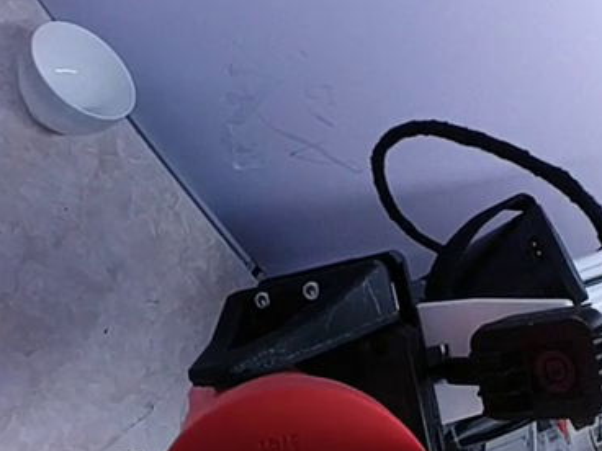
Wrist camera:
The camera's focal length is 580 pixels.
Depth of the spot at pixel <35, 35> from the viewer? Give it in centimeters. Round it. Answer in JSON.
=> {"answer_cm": 45}
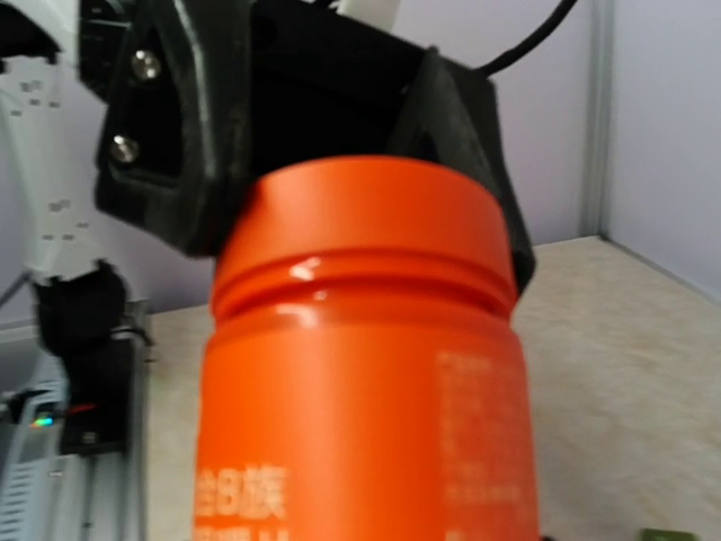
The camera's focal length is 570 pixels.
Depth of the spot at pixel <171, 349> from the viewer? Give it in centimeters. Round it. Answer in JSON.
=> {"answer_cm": 66}
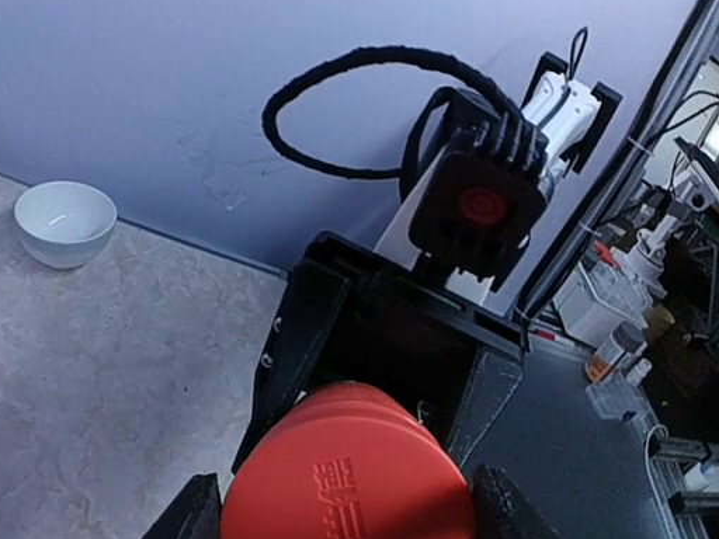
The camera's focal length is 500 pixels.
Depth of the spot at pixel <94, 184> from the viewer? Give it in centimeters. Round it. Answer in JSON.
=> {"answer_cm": 66}
